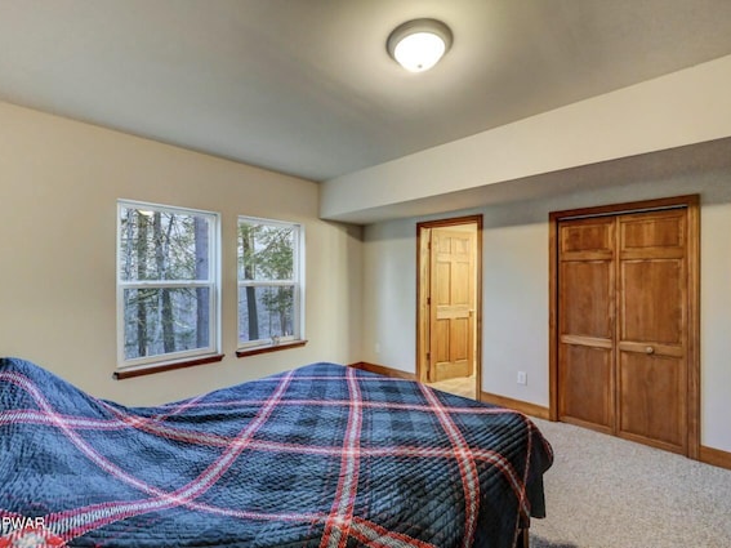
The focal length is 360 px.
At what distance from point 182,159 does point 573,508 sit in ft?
12.8

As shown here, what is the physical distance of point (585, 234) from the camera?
3.20 m

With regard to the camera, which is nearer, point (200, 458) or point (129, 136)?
point (200, 458)

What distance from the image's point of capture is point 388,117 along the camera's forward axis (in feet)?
8.45

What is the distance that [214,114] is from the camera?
8.26 feet

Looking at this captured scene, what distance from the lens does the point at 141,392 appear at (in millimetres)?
2958

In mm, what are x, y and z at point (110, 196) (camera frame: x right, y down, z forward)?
(-2018, -610, 2796)

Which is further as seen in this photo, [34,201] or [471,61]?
[34,201]

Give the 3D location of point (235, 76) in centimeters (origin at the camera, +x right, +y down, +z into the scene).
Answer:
(-75, -114, 205)

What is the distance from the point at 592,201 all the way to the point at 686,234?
0.69 m

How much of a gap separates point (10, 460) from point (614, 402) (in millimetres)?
3724

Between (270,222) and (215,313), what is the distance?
3.76 feet

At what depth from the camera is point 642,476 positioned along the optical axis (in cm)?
241

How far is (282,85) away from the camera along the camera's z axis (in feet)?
7.02

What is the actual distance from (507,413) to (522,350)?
2.03 meters

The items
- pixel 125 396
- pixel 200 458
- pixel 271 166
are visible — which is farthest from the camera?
pixel 271 166

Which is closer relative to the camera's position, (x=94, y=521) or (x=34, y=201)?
(x=94, y=521)

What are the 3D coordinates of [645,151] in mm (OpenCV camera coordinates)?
(1667, -731, 2146)

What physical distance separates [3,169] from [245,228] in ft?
6.04

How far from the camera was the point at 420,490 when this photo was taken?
3.56 feet

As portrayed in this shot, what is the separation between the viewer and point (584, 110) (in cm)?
234

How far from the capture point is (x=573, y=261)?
3279 millimetres

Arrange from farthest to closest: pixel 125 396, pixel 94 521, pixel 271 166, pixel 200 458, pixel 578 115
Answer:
pixel 271 166 → pixel 125 396 → pixel 578 115 → pixel 200 458 → pixel 94 521
